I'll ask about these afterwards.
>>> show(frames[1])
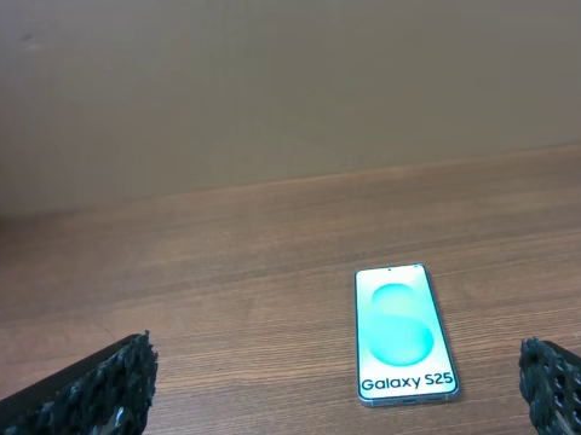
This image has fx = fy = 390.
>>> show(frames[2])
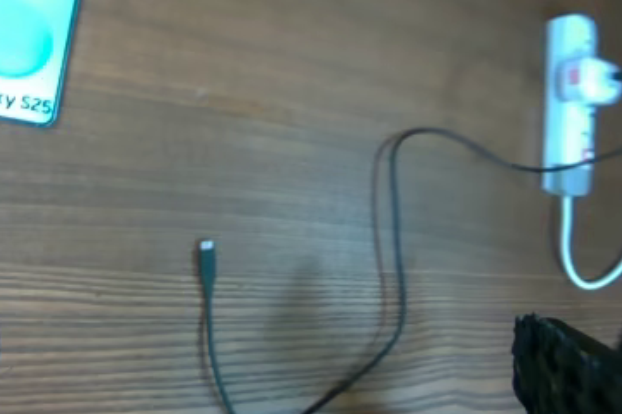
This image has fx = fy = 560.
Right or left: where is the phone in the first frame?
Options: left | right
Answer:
right
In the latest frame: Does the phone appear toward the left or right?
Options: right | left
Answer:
left
